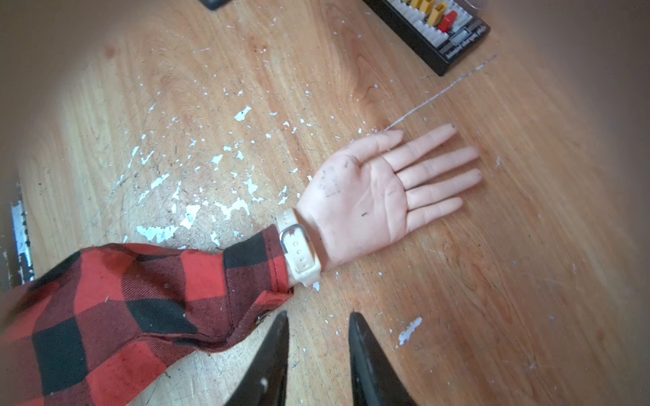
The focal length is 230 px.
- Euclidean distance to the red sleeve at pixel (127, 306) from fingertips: 132 mm
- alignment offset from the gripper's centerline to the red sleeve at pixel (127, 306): Left: 122 mm, then down: 34 mm
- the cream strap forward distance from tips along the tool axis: 60 mm
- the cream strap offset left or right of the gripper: Left: 11 mm
